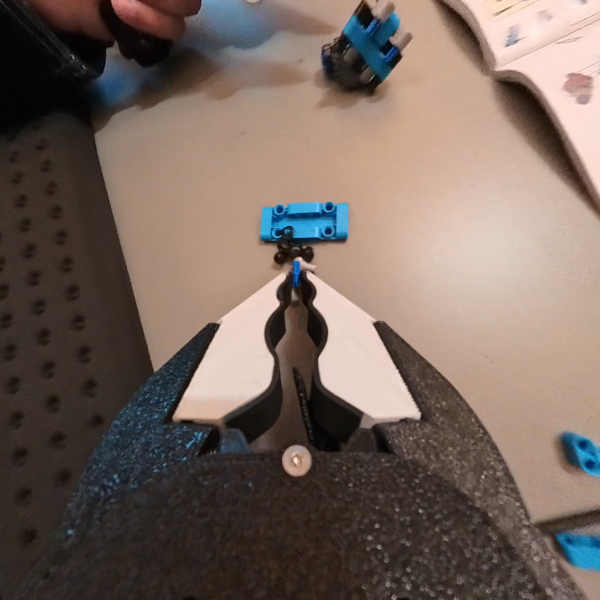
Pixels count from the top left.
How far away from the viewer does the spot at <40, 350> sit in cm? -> 15.8cm.
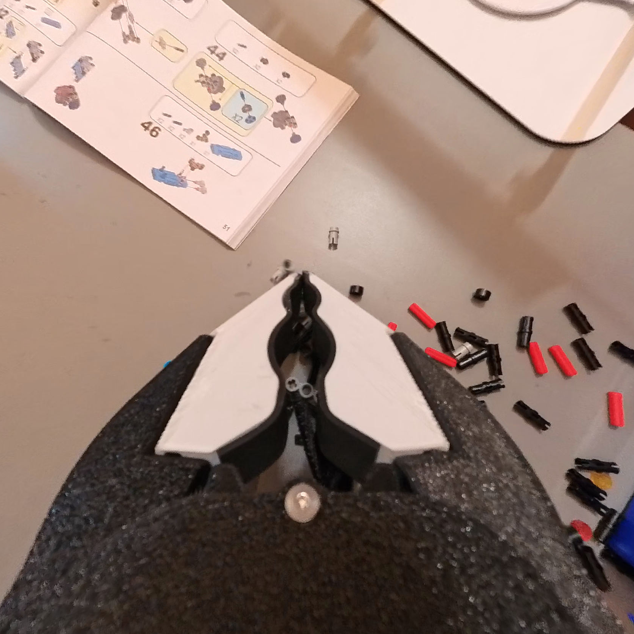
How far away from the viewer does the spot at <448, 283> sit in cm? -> 17.0cm.
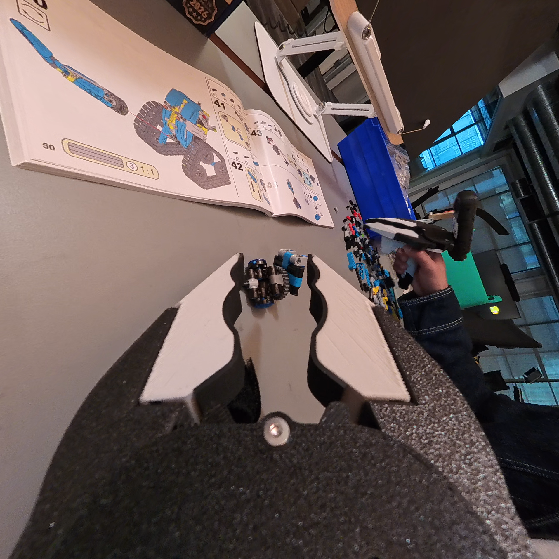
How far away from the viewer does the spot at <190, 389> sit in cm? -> 6.3cm.
